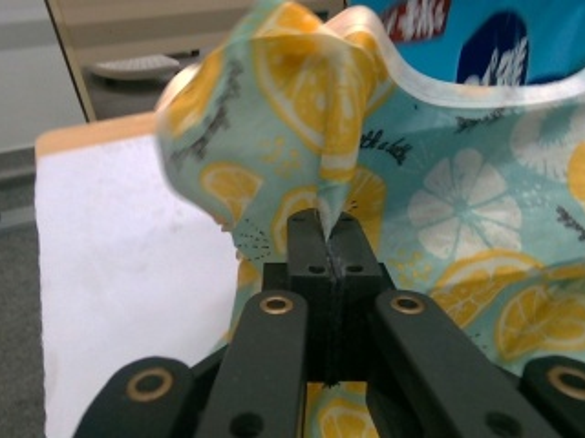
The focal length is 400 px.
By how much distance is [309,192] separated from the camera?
106 mm

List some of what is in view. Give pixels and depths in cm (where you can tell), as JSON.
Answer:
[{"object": "packet", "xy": [521, 42]}, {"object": "bag", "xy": [476, 210], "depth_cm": 13.8}]

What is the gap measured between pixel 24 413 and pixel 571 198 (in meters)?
1.030

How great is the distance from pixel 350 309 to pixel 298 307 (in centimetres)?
1.7

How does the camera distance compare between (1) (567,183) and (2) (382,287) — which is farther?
(1) (567,183)

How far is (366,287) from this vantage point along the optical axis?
0.264ft

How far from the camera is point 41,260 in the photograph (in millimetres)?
340

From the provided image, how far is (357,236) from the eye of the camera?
95 millimetres

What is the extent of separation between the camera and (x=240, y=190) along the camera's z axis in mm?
110

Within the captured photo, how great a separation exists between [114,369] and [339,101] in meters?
0.262

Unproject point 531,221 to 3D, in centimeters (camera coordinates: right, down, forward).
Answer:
(8.1, 0.1, 13.7)

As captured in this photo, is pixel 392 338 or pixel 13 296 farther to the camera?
pixel 13 296

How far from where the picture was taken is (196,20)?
141.4 centimetres

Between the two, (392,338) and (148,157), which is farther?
(148,157)

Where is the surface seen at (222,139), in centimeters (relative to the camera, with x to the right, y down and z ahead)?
(-1.8, -2.0, 9.9)

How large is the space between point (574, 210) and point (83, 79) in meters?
1.543

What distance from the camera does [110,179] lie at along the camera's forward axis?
1.401ft

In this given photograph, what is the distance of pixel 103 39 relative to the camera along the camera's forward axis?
51.82 inches
